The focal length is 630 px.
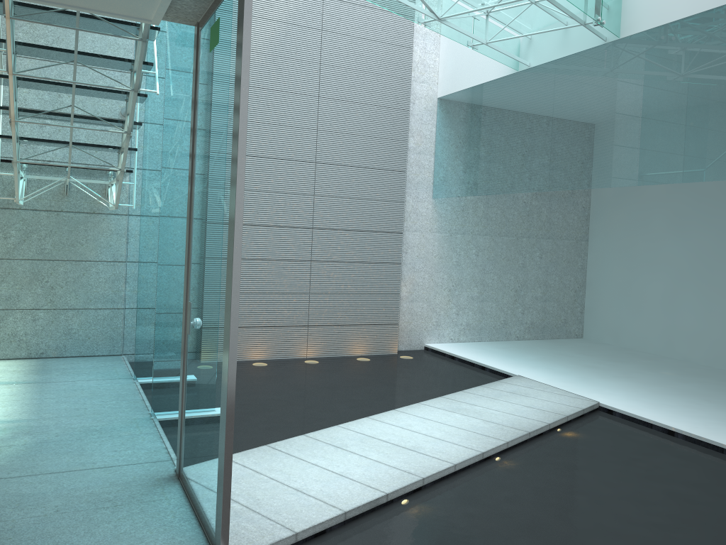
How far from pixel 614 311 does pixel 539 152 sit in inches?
118

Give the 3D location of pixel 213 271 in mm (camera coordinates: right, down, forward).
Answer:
(-563, 78, 2369)

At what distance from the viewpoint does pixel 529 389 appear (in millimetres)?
4907

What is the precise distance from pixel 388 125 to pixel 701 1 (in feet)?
9.84

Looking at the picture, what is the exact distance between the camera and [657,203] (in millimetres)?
6895

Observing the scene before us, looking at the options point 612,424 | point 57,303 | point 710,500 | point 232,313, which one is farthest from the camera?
point 57,303

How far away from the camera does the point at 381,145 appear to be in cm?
625

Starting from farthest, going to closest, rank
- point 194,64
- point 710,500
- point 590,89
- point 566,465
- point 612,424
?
point 590,89, point 612,424, point 566,465, point 710,500, point 194,64

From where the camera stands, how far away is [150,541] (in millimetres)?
2254

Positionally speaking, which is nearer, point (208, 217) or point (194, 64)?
point (208, 217)

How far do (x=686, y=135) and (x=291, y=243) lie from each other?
3.37 metres

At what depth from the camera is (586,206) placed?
773cm

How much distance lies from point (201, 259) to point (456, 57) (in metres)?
4.64

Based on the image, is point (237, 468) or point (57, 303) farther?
point (57, 303)

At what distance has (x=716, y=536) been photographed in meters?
2.64

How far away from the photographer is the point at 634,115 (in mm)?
4415

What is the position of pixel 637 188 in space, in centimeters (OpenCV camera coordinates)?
(312, -71, 714)

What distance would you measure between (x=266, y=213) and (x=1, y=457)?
3189mm

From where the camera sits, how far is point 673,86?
4138mm

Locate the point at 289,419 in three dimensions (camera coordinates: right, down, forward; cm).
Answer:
(-47, 108, 402)

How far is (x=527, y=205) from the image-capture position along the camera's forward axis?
289 inches

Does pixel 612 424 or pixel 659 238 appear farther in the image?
pixel 659 238

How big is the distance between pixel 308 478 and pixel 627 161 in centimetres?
313
